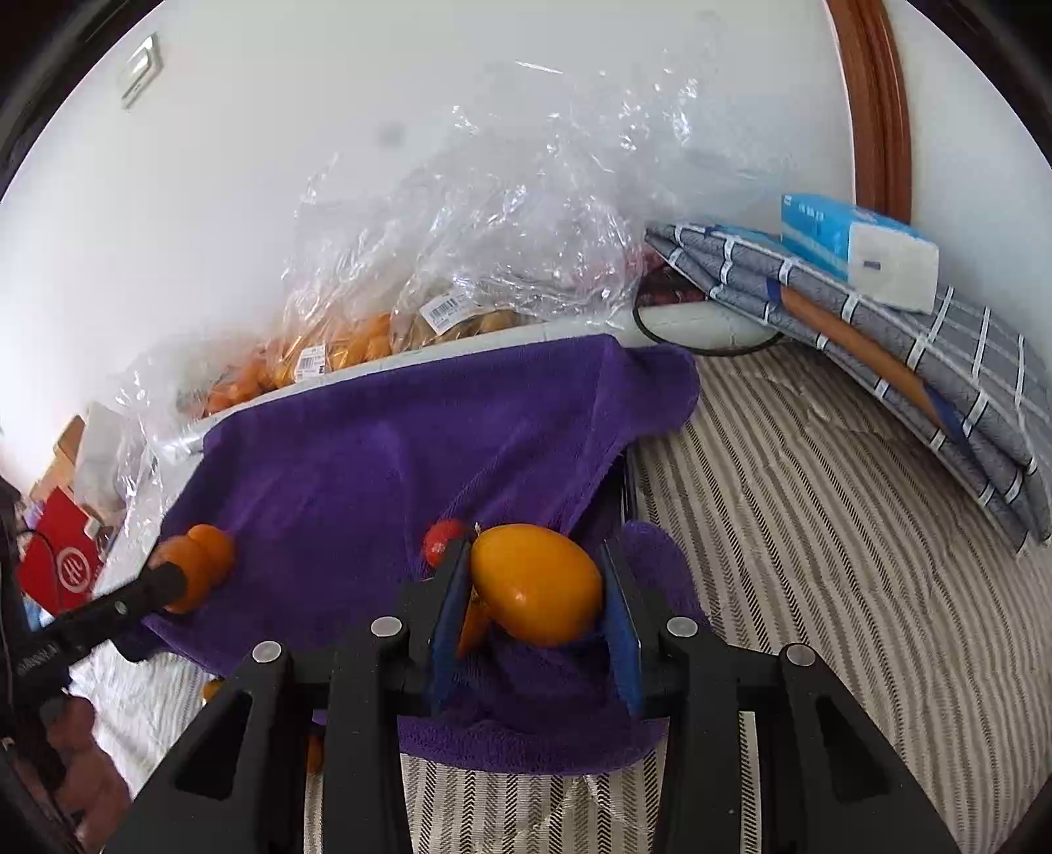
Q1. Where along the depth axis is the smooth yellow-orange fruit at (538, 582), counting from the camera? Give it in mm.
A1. 99

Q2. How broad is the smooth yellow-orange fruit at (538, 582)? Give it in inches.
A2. 1.4

